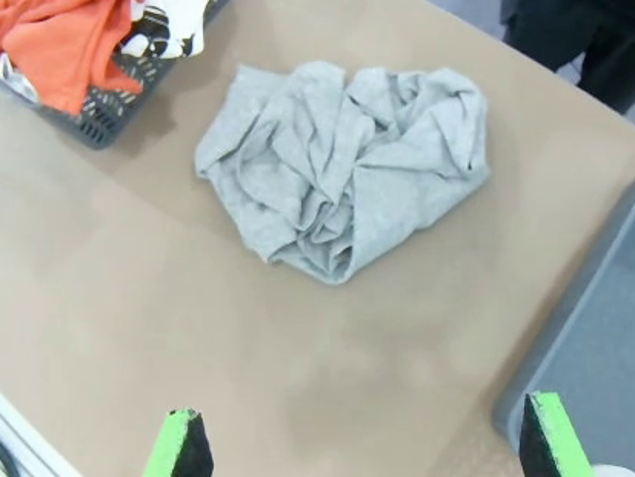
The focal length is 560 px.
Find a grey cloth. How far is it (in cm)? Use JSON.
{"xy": [328, 170], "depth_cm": 46.6}
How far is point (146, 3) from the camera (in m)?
0.40
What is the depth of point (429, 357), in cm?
48.0
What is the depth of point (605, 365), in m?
0.48
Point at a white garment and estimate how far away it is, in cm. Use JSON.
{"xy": [166, 28], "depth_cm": 42.0}
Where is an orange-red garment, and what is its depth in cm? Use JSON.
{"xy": [60, 23], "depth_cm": 35.6}
